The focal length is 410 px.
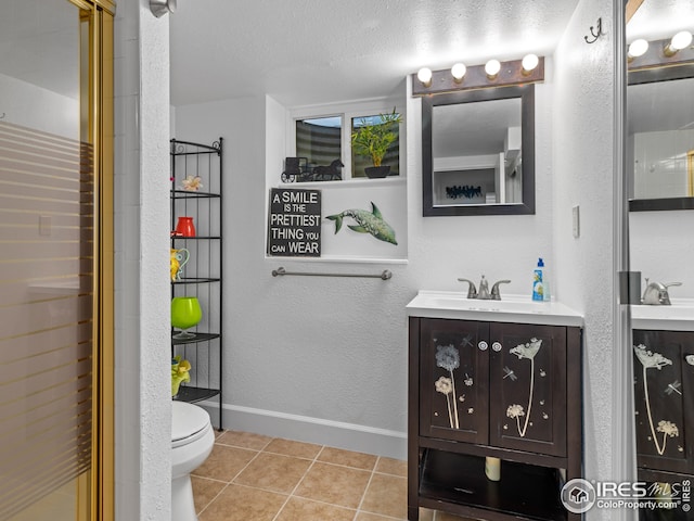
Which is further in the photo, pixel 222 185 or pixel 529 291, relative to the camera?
pixel 222 185

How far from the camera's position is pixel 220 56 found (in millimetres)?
2158

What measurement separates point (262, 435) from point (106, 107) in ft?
7.28

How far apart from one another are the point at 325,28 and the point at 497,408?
1862 millimetres

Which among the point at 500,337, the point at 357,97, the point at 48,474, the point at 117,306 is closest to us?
the point at 48,474

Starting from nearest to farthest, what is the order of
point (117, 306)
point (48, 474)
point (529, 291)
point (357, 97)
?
point (48, 474) < point (117, 306) < point (529, 291) < point (357, 97)

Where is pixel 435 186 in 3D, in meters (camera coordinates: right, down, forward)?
(0.50, -0.42, 2.32)

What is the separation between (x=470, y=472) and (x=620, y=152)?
1.55 m

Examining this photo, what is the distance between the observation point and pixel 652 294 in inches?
40.4

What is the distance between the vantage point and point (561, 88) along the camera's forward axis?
1975 millimetres

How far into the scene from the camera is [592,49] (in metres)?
1.47

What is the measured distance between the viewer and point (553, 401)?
1669mm

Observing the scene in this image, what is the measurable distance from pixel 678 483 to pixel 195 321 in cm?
240

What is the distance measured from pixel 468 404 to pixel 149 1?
5.98ft

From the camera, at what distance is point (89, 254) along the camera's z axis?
1.04m

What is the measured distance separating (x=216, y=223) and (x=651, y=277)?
244 cm

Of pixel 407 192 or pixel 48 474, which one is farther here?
pixel 407 192

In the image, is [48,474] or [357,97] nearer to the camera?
[48,474]

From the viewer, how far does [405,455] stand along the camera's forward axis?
2375 millimetres

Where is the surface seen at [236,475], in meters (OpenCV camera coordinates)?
(-0.59, 1.15, 2.18)

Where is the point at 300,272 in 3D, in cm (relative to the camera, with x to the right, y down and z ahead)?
(-29, 8, 260)

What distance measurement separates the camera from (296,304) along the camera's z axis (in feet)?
8.61

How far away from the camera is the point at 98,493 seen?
107 centimetres
